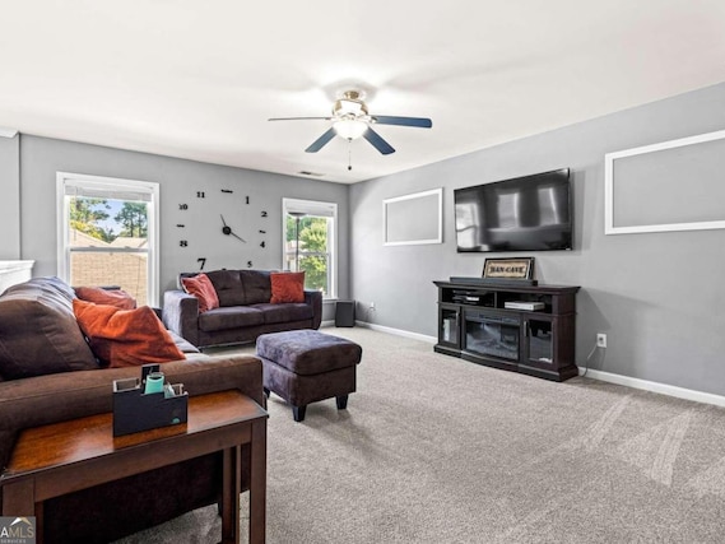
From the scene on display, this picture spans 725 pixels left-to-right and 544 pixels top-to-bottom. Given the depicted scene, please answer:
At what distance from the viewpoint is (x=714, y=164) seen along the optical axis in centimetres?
304

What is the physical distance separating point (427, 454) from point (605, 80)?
9.74 ft

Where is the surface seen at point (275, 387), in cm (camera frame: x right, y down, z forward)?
(-63, 84, 290)

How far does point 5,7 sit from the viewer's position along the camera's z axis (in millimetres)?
2165

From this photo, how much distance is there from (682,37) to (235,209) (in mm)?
5046

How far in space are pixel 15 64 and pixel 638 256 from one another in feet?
16.6

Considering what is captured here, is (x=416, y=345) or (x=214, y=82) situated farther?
(x=416, y=345)

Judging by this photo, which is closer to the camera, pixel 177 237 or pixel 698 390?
pixel 698 390

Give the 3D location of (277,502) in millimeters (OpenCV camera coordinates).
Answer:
(-384, 1039, 1793)

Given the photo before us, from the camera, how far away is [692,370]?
3.15 metres

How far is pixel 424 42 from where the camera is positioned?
2499 millimetres

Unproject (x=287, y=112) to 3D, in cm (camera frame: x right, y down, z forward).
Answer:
(-69, -145, 363)

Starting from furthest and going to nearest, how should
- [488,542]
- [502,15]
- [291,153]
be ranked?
[291,153] > [502,15] > [488,542]

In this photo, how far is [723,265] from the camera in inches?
119

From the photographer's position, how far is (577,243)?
3.90m

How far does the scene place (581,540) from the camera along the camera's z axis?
1.56 m

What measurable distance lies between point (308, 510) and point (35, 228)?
4.51m

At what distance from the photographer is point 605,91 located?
10.4 ft

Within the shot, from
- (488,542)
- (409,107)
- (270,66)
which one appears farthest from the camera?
(409,107)

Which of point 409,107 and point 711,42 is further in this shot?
point 409,107

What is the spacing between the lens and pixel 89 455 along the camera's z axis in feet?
3.47

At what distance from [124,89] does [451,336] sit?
398 centimetres

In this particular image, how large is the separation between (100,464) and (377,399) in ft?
7.48
